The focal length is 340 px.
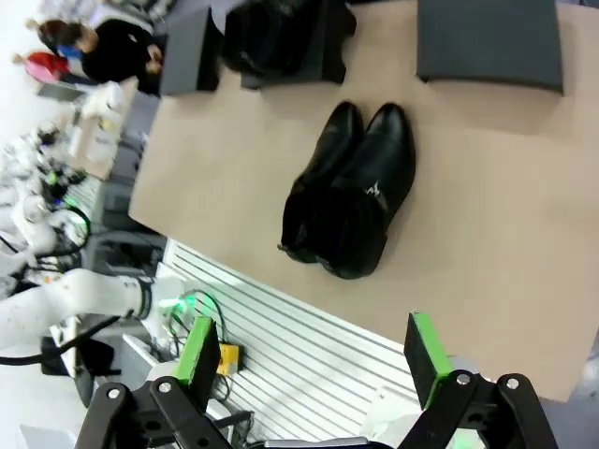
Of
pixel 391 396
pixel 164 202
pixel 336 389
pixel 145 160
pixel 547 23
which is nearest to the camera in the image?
pixel 547 23

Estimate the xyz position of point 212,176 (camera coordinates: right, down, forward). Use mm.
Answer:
(-203, -128, 762)

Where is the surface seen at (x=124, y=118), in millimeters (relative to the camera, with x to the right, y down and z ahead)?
(-990, -635, 1655)

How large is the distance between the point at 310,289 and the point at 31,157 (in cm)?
182.6

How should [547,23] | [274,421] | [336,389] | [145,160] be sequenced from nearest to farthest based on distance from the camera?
[547,23] → [336,389] → [274,421] → [145,160]

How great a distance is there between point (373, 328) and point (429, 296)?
9.7cm

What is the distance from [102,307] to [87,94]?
2.268 meters

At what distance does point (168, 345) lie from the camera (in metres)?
0.972

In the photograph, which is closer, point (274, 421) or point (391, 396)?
point (391, 396)

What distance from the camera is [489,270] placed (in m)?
0.397

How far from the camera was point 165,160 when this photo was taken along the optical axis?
0.917m

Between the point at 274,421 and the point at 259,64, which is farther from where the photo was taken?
the point at 274,421

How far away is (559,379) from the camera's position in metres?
0.314

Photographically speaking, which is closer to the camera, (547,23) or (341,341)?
(547,23)

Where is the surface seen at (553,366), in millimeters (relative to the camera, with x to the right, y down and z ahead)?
(324, 173, 323)

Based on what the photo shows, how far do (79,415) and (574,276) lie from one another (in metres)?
3.385

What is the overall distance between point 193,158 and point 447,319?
2.272 ft

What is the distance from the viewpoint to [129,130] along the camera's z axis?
1.867 meters

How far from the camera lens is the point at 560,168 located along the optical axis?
348mm

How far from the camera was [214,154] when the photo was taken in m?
0.771

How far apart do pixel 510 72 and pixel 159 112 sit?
100.4 cm

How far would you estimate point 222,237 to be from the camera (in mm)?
710

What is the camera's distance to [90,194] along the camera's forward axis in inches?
68.90
